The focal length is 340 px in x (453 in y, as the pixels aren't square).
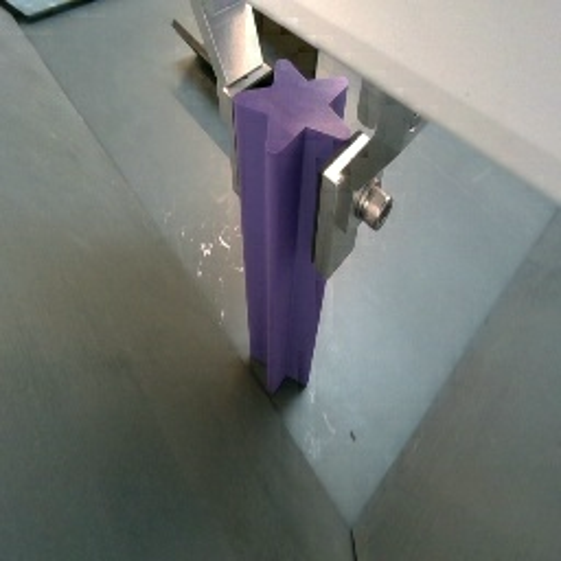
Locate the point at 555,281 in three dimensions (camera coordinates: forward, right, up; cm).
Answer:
(24.8, 20.6, -0.1)

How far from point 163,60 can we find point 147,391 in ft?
1.101

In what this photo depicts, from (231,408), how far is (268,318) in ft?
0.157

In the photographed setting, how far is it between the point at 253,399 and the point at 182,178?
180mm

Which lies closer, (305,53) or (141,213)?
(141,213)

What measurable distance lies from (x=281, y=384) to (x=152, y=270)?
0.342ft

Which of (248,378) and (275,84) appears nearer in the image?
(275,84)

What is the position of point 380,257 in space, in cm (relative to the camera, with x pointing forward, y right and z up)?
(28.6, 8.9, 1.4)

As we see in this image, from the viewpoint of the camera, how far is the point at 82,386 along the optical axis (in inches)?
5.44

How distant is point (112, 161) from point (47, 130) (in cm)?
6.1

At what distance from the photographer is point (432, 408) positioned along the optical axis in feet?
0.743

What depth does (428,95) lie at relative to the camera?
2.84 inches

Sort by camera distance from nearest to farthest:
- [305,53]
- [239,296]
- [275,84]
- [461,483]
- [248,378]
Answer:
[275,84]
[461,483]
[248,378]
[239,296]
[305,53]

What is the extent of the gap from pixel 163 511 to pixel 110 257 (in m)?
0.125

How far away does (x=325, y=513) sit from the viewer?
185 mm

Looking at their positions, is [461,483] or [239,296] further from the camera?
[239,296]

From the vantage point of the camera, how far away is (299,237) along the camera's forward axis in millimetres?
142

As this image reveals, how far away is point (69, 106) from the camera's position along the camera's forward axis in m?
0.323

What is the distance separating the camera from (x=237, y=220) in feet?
0.969

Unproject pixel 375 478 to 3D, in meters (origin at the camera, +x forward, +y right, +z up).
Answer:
(0.212, 0.063, -0.093)

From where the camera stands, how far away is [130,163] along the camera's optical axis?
318 mm

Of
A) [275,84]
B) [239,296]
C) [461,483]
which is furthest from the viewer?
[239,296]

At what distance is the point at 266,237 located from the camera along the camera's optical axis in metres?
0.134
